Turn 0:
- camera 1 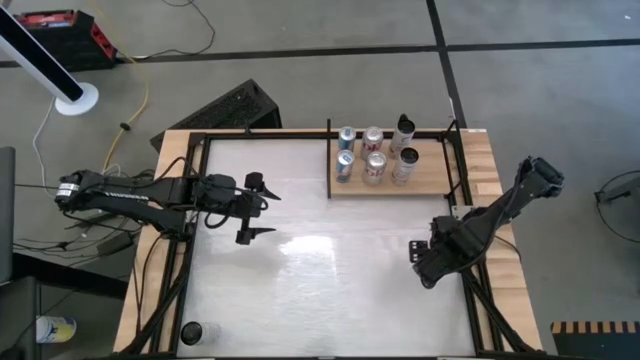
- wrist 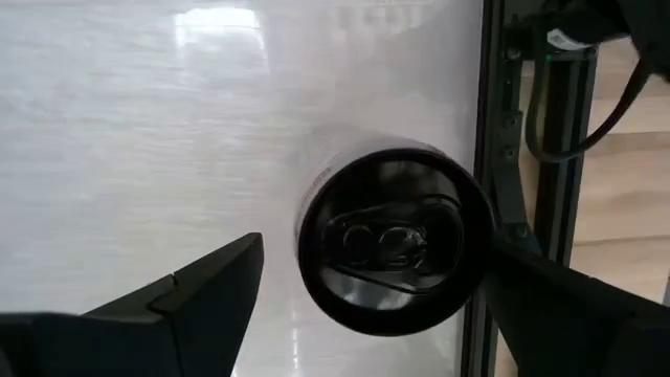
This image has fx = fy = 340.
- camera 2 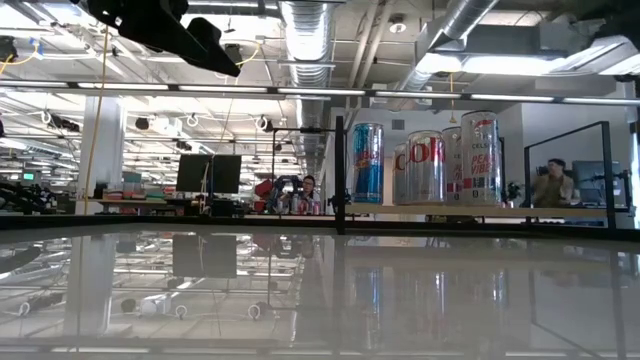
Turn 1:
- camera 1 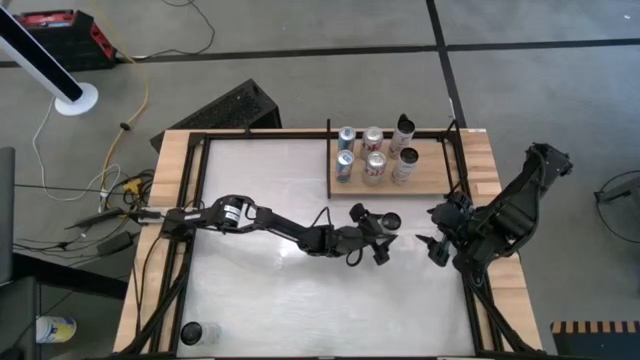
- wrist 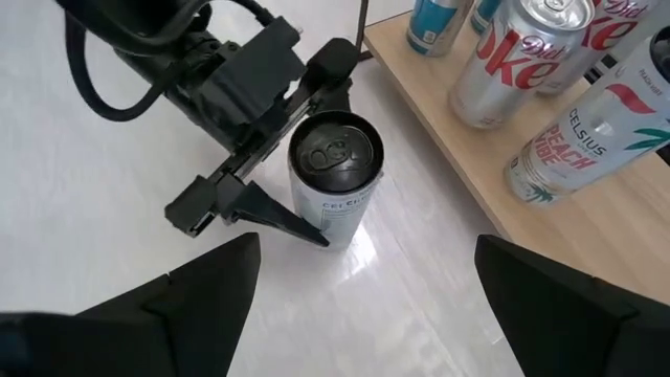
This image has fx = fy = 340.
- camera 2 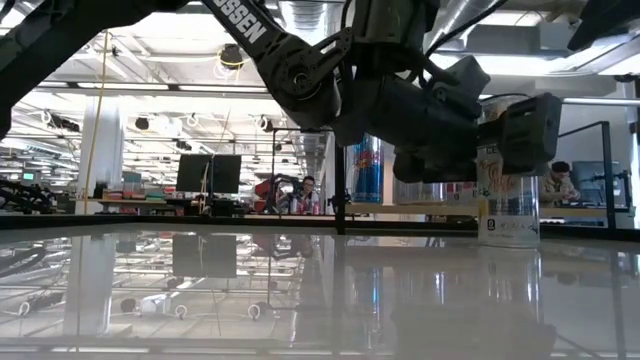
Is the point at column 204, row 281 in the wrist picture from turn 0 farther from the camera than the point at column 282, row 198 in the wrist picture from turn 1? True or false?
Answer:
False
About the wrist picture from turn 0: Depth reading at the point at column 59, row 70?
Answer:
20.8cm
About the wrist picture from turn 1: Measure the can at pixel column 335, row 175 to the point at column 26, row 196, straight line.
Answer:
33.2cm
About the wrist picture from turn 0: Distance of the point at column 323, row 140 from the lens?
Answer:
23.0cm
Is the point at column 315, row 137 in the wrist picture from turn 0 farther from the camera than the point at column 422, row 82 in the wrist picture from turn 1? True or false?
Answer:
False
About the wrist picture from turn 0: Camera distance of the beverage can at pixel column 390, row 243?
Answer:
9.5cm
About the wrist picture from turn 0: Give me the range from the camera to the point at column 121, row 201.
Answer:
23.1cm
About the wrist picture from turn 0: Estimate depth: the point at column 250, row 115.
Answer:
22.3cm
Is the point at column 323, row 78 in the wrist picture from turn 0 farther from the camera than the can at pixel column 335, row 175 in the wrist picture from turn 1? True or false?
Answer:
True
